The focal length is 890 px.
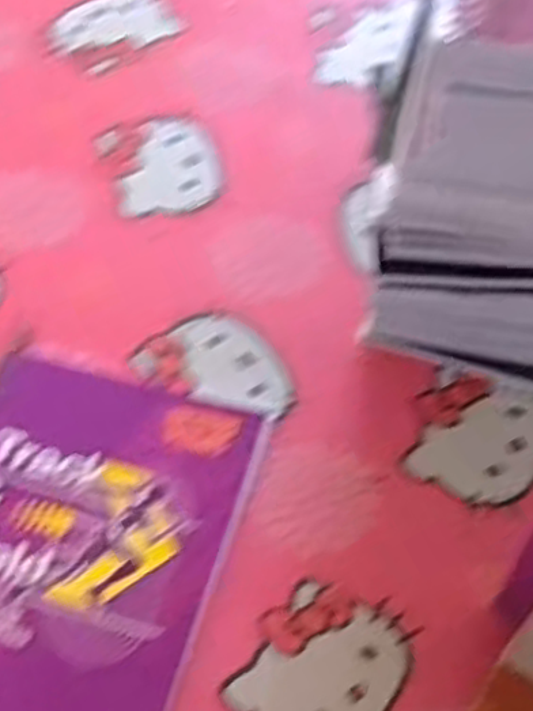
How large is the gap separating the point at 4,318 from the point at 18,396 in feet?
0.199

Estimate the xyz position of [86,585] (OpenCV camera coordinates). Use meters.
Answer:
(-0.088, 0.112, 0.427)

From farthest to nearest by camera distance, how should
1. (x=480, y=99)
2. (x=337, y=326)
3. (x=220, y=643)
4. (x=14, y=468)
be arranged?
1. (x=337, y=326)
2. (x=14, y=468)
3. (x=220, y=643)
4. (x=480, y=99)

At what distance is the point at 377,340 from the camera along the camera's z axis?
1.648 ft

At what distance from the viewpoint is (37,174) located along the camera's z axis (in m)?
0.587

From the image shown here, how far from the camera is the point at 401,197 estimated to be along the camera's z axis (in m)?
0.398

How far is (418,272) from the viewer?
45.4 cm

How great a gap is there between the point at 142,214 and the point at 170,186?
1.01 inches

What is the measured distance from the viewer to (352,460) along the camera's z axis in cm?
46.4

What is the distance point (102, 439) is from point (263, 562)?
0.107 m

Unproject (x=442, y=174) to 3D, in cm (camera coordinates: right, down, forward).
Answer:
(7.2, -7.1, 37.7)

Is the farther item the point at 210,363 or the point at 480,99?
the point at 210,363

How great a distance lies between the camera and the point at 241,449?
46.6cm

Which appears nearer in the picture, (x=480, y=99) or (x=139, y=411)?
(x=480, y=99)

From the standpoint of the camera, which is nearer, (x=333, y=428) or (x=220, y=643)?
(x=220, y=643)

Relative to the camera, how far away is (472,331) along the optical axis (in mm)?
483

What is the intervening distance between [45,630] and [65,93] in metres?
0.365

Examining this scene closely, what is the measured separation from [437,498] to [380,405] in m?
0.060

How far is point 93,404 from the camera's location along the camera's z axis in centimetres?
48.3

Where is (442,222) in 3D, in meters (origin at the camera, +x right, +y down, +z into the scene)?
(0.080, -0.058, 0.414)

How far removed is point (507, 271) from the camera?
447 mm

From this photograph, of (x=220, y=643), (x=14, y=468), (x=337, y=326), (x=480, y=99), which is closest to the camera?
(x=480, y=99)

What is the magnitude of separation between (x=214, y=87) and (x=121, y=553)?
12.93 inches
